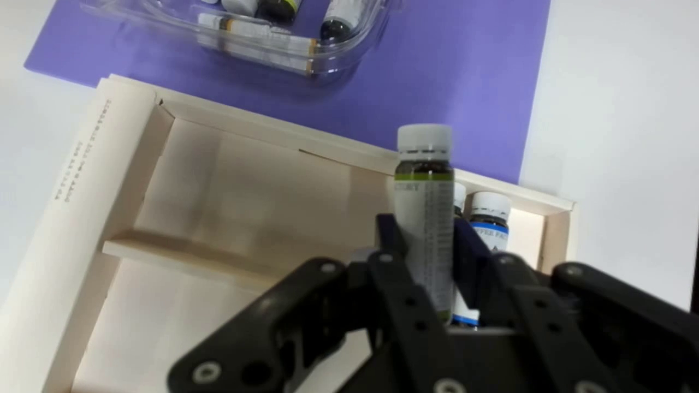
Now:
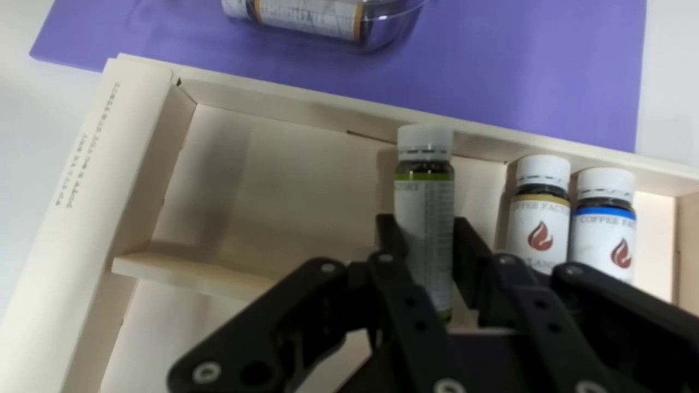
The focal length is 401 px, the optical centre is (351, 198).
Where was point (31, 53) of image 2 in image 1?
[26, 65]
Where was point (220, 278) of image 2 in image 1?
[190, 263]
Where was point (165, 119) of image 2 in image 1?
[149, 132]
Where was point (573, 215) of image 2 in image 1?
hidden
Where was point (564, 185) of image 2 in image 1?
[459, 204]
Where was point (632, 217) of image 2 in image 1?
[504, 231]
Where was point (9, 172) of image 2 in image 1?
[6, 166]
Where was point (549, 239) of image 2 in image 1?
hidden
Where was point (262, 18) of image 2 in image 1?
[230, 52]
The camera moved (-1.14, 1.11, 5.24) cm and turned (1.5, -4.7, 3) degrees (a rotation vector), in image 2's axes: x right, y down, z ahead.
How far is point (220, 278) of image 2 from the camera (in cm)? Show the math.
Same point in image 1: (190, 263)
Lens distortion: small
Corrected for the turn = (190, 263) rotated by (-1.5, 4.7, -3) degrees = (230, 279)
Parallax in x = 230 − 220 = 10 px
Pixels from centre = 230 − 351 = -121 px
Depth = (focal length × move right − pixels from centre × move ahead) / parallax = (401 × (-1.14) − (-121) × 5.24) / 10 = (-457.14 − (-634.04)) / 10 = 176.9 / 10 = 17.7 cm
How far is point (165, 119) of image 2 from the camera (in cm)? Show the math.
Same point in image 1: (149, 132)
Lens distortion: small
Corrected for the turn = (149, 132) rotated by (-1.5, 4.7, -3) degrees = (187, 154)
Parallax in y = 154 − 119 = 35 px
Pixels from centre = 154 − 198 = -44 px
Depth = (focal length × move down − pixels from centre × move ahead) / parallax = (401 × 1.11 − (-44) × 5.24) / 35 = (445.11 − (-230.56)) / 35 = 675.67 / 35 = 19.3 cm
